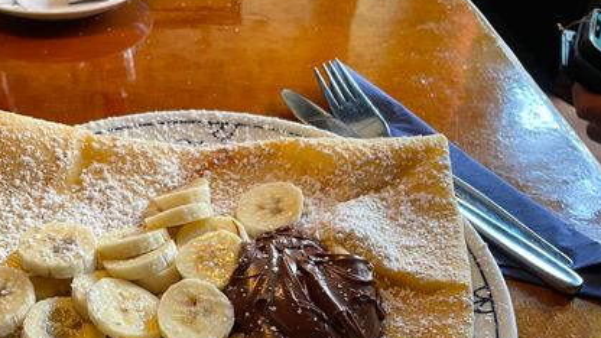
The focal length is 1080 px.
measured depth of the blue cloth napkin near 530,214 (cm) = 60.8
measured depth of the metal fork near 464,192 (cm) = 60.5
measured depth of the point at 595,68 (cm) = 71.1
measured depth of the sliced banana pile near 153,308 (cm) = 51.2
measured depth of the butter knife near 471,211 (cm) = 59.2
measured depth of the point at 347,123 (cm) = 66.7
